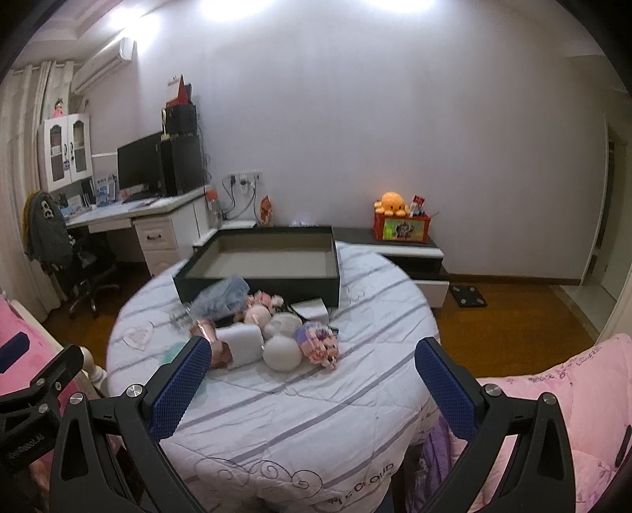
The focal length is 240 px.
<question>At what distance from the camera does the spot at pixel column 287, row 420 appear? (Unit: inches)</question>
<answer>8.4</answer>
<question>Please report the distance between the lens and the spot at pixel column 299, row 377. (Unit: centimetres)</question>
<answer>26.5</answer>
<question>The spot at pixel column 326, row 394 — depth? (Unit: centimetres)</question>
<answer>24.2</answer>
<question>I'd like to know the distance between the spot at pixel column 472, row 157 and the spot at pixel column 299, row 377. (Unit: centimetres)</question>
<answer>172.2</answer>
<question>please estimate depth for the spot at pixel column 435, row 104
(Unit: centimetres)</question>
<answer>112.5</answer>
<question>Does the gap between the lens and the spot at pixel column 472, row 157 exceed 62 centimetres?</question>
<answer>yes</answer>
